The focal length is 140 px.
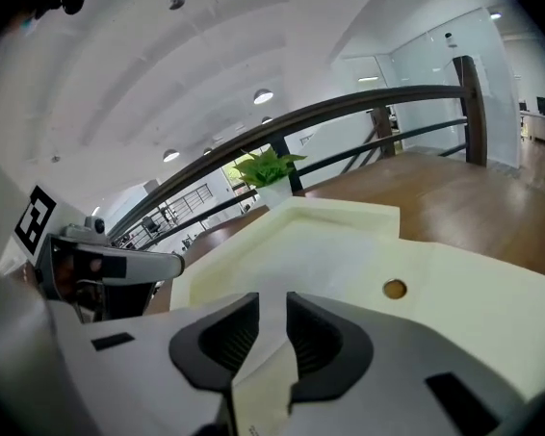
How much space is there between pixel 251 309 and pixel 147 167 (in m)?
5.98

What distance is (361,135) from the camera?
1780mm

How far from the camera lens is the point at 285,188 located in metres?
0.40

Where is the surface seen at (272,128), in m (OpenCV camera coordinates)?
(0.003, -0.336, 0.501)

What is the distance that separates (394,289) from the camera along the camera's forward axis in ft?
0.41

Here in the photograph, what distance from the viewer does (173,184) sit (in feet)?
1.88

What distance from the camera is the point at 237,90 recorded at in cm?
358.4

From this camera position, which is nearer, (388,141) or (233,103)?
(388,141)

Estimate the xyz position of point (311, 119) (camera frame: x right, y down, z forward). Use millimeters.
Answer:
(150, -377, 495)

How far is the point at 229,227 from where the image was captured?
0.54 meters

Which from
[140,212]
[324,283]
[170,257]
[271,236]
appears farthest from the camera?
[140,212]

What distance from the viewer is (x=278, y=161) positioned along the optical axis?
373mm

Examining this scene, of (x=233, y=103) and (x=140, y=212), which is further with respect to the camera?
(x=233, y=103)

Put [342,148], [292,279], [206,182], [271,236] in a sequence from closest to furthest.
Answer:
[292,279] < [271,236] < [342,148] < [206,182]

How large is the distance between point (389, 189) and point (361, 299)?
306mm

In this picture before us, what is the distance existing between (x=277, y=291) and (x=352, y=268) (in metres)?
0.11

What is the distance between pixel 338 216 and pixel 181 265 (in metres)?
0.24

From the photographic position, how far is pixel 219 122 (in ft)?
14.98

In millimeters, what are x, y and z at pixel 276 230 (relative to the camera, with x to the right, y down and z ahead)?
(10, 28, 322)

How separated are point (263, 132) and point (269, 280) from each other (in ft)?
1.68

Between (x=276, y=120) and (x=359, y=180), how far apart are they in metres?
0.36

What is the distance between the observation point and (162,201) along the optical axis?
617mm
